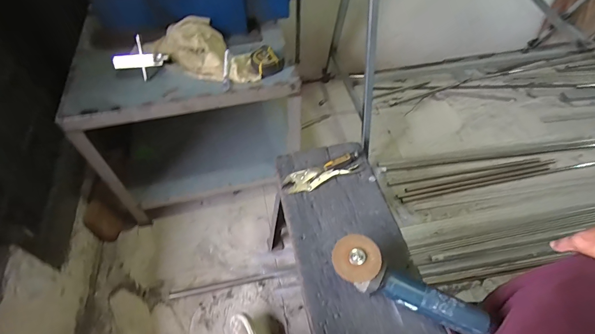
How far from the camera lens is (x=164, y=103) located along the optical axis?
82.1 cm

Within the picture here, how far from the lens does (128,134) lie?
1.169 m

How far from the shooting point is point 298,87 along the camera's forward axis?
86.4 cm

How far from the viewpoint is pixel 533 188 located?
4.176 ft

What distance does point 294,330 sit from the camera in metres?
0.986

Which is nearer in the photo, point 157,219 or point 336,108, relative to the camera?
point 157,219

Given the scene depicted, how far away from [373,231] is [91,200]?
0.912 metres

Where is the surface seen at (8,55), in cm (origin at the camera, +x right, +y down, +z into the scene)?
(-79.7, -30.9, 90.2)

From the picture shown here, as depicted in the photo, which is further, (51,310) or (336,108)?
(336,108)

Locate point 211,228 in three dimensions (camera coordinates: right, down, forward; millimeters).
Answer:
(-311, 222, 1173)

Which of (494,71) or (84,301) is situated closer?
(84,301)

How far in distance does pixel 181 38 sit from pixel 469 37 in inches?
56.13

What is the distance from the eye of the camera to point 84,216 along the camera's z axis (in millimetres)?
1037

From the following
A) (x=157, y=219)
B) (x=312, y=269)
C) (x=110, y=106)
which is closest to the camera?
(x=312, y=269)

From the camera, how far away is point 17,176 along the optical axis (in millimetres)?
904

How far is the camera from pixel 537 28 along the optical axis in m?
1.567

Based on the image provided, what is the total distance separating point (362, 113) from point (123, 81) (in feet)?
2.520

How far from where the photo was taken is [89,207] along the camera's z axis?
3.473 ft

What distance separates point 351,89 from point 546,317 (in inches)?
38.79

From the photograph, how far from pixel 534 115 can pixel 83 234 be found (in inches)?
74.75

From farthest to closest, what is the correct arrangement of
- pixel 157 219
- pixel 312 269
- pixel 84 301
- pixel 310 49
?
pixel 310 49
pixel 157 219
pixel 84 301
pixel 312 269

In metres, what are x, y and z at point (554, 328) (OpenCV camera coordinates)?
(0.372, 0.233, 0.472)

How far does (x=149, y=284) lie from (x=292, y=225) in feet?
2.030
